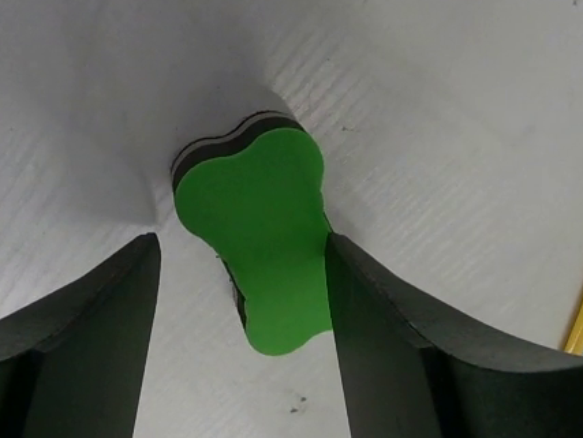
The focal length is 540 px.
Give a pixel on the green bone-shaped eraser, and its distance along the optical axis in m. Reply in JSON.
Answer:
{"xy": [253, 206], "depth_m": 0.141}

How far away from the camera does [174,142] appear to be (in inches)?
5.63

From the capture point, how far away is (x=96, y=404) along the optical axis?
9.1 centimetres

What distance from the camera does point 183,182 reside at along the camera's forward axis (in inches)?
5.31

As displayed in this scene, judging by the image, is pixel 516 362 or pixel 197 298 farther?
pixel 197 298

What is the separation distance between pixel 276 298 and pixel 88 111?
7.4 cm

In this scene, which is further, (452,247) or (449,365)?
(452,247)

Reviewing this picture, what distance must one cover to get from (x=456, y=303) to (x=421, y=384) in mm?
135

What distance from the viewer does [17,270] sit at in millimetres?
151

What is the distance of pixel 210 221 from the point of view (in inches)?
5.53

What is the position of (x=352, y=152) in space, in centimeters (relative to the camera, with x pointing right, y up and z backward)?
(1.8, 2.0, -15.9)

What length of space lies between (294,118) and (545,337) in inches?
5.73

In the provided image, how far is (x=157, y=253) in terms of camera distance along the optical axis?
149mm

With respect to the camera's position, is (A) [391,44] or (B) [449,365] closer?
(B) [449,365]

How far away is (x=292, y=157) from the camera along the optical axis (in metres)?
0.138

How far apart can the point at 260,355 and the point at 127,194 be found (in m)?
0.078

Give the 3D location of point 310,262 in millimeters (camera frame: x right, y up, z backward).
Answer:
(5, -12, -154)

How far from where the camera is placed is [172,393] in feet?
0.625
